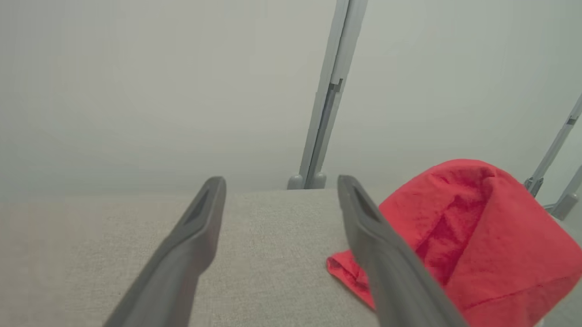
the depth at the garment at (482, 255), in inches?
9.1
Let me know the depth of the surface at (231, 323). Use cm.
22.3
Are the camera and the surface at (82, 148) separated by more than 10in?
yep
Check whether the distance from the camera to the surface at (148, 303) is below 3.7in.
yep
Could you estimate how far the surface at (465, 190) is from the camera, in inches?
10.9
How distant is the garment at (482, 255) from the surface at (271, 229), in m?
0.213
